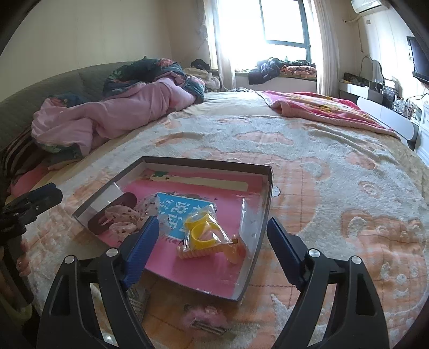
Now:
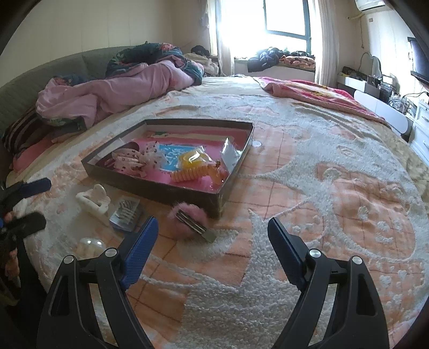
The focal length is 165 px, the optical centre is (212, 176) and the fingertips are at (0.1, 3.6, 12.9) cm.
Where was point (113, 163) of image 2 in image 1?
[108, 224]
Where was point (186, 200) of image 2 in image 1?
[201, 303]
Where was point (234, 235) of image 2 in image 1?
[256, 329]
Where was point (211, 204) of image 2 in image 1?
[230, 304]
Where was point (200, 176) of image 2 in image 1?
[213, 253]
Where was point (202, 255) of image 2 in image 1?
out of view
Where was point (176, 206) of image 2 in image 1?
[190, 313]
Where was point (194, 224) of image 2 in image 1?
[213, 328]
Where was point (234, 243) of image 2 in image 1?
[256, 338]
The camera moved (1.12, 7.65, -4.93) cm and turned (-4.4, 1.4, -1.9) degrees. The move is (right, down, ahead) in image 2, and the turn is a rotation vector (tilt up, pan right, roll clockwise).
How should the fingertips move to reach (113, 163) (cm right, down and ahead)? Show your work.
Same point in image 1: (108, 224)
Lens distortion: too large to triangulate
Depth: about 27.9 cm
Right of the camera: about -19.3 cm
Down from the camera: about -2.5 cm
From the fingertips = (right, down, depth) - fingertips = (-19.3, -2.5, 27.9) - (0.1, 3.6, 12.9) = (-19.4, -6.1, 15.0) cm
Is that point where the fingertips would close? no
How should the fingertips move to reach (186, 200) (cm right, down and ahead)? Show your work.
Same point in image 1: (201, 303)
Lens distortion: too large to triangulate
Depth: about 18.4 cm
Right of the camera = (x - centre x) * depth / focal length = (186 - 212) * 18.4 / 165 = -2.9 cm
Down from the camera = (y - centre y) * depth / focal length = (200 - 176) * 18.4 / 165 = 2.7 cm
From the fingertips = (right, down, depth) - fingertips = (-2.9, 2.7, 18.4) - (0.1, 3.6, 12.9) = (-3.0, -0.9, 5.5) cm
Is that point where the fingertips would close? no
